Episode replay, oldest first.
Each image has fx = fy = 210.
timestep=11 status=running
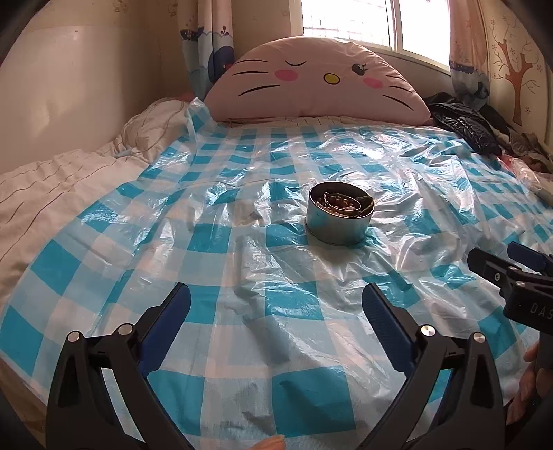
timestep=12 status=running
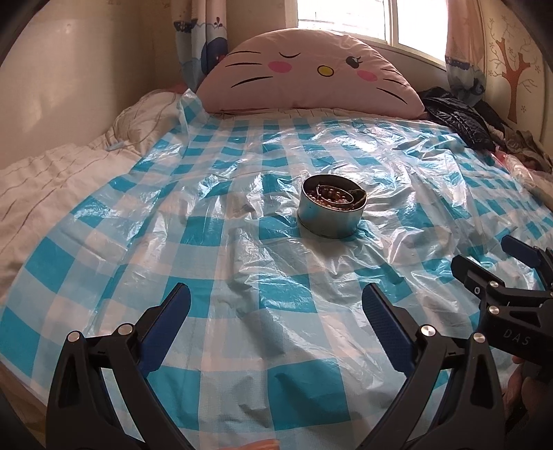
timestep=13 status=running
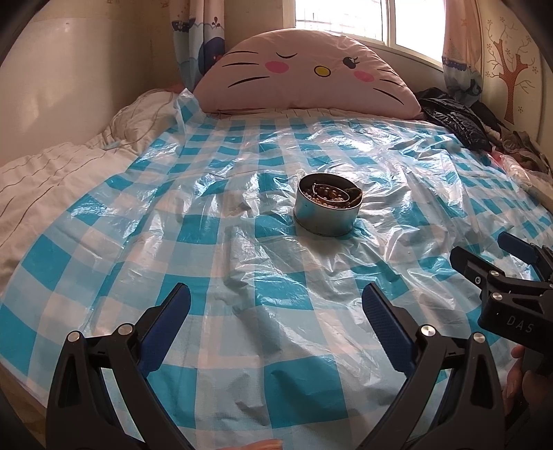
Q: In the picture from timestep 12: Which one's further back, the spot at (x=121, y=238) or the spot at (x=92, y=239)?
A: The spot at (x=121, y=238), I'd say.
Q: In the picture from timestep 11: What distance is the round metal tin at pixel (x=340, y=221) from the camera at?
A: Close to 264 millimetres.
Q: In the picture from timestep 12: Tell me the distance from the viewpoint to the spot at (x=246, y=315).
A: Looks like 186 millimetres.
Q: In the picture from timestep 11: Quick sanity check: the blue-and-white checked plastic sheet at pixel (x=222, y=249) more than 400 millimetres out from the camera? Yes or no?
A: no
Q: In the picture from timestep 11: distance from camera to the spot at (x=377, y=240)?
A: About 283 millimetres from the camera.
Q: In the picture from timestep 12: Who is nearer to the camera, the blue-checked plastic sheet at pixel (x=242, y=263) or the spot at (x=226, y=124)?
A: It looks like the blue-checked plastic sheet at pixel (x=242, y=263) is nearer.
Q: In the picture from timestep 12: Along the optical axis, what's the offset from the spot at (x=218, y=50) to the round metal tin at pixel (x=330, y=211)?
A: Estimated -461 millimetres.
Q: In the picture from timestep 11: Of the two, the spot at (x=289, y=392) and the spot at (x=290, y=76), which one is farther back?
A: The more distant is the spot at (x=290, y=76).
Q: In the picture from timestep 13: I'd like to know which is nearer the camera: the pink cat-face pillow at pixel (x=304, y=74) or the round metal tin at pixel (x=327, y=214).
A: The round metal tin is closer.
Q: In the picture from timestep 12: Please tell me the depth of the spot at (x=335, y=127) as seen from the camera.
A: The camera is 678 millimetres from the spot at (x=335, y=127).
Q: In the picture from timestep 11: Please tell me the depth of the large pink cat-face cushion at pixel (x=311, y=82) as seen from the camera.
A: Roughly 754 millimetres from the viewpoint.
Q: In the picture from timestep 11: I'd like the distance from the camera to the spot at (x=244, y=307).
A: Depth: 199 millimetres.
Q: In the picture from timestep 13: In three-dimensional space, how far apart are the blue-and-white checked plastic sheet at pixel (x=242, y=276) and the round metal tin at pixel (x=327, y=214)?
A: My estimate is 135 millimetres.
